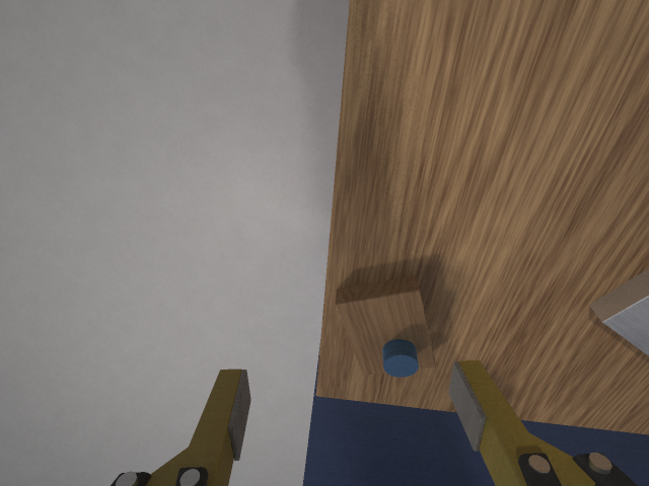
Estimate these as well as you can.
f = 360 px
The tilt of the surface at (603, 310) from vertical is 0 degrees.
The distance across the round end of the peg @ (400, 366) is 2.1 centimetres.
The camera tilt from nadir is 34 degrees.
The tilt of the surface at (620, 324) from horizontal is 0 degrees.
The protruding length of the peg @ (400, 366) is 1.2 centimetres.
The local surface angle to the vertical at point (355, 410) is 0 degrees.
